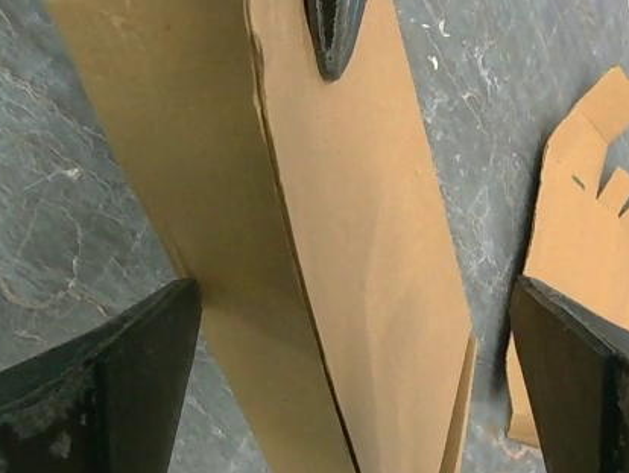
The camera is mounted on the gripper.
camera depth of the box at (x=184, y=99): 121 millimetres
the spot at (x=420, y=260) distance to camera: 198 millimetres
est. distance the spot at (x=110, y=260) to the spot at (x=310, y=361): 118 millimetres
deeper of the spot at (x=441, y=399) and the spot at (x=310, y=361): the spot at (x=441, y=399)
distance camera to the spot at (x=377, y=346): 153 millimetres
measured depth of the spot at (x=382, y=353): 156 millimetres
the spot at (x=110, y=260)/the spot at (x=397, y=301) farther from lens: the spot at (x=110, y=260)
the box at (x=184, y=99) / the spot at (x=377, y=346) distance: 77 millimetres
